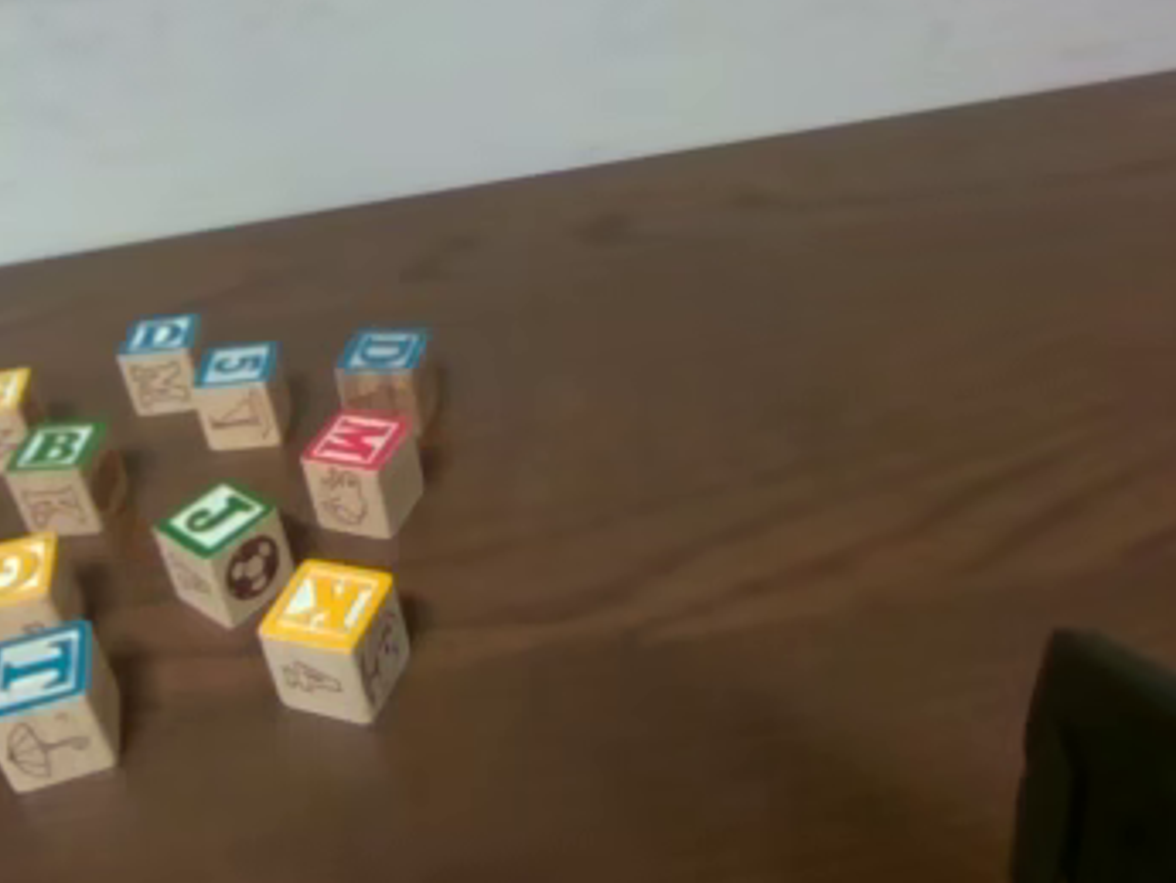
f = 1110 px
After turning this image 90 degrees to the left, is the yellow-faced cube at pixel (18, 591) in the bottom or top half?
bottom
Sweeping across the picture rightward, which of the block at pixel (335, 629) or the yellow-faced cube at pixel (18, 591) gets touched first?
the yellow-faced cube
